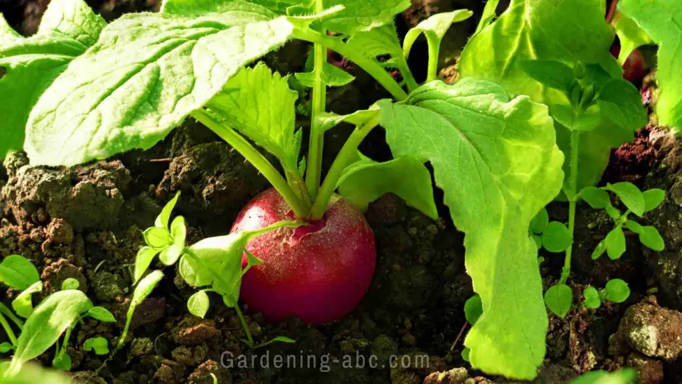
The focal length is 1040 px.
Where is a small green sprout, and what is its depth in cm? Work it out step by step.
Pixel: (623, 219)
Opposite edges: (610, 184), (654, 250)
Span in the image = sqrt((654 - 610)^2 + (250 - 184)^2) = 79 px
Real span ≈ 1.7 cm
Distance = focal length * real span / span in the image = 1040 * 1.7 / 79 = 22.4 cm
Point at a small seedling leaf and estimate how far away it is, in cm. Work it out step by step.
Pixel: (48, 325)
Opposite edges: (7, 373), (80, 291)
Span in the image = sqrt((80 - 7)^2 + (373 - 291)^2) = 110 px
Real span ≈ 2.1 cm
Distance = focal length * real span / span in the image = 1040 * 2.1 / 110 = 19.9 cm
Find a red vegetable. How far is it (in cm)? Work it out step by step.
Pixel: (307, 261)
Opposite edges: (232, 231), (373, 272)
Span in the image = sqrt((373 - 232)^2 + (272 - 231)^2) = 147 px
Real span ≈ 3.3 cm
Distance = focal length * real span / span in the image = 1040 * 3.3 / 147 = 23.3 cm
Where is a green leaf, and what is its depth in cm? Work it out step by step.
Pixel: (489, 203)
Opposite edges: (460, 81), (530, 378)
Span in the image = sqrt((530 - 460)^2 + (378 - 81)^2) = 305 px
Real span ≈ 5.7 cm
Distance = focal length * real span / span in the image = 1040 * 5.7 / 305 = 19.4 cm
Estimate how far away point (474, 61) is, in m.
0.24
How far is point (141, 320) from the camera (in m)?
0.23
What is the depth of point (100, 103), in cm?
17.8
